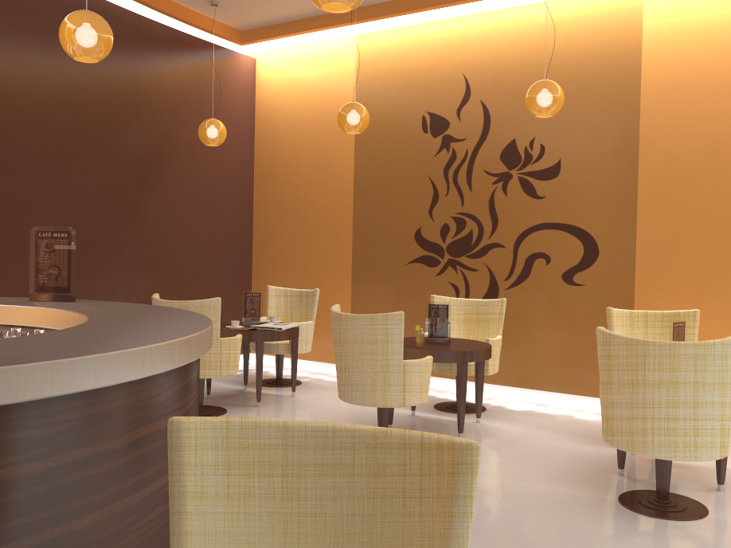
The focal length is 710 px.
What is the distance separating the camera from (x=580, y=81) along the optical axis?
21.7 ft

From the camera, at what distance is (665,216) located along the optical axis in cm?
624

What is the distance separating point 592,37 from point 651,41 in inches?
20.9

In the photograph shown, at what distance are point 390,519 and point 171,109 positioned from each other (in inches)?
268

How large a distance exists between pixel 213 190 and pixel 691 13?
5265 millimetres

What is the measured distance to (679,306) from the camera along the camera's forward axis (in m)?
6.19

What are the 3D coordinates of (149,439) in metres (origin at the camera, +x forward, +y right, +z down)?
(2.36, -0.72, 0.55)

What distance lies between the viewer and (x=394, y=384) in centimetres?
483

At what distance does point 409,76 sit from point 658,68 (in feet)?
8.38

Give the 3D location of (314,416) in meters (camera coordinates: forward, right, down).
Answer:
(6.02, -0.43, 1.22)

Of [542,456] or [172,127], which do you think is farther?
[172,127]

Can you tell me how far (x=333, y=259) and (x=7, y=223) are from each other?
3512mm

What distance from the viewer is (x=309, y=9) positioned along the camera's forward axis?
7571mm

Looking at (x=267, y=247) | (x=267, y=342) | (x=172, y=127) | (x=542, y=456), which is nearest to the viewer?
(x=542, y=456)

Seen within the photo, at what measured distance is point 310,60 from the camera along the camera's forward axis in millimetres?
8359

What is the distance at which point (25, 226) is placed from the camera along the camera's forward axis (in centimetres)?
606

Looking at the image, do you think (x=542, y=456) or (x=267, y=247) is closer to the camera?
(x=542, y=456)

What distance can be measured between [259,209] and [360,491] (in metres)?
7.35

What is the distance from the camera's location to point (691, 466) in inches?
190

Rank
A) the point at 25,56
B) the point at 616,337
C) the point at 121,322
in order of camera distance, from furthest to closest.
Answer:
the point at 25,56 > the point at 616,337 > the point at 121,322

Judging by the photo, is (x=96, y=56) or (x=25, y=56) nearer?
(x=96, y=56)

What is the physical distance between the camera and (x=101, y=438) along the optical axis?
2.14m

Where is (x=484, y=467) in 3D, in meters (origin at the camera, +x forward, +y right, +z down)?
(4.71, 0.79, 1.28)
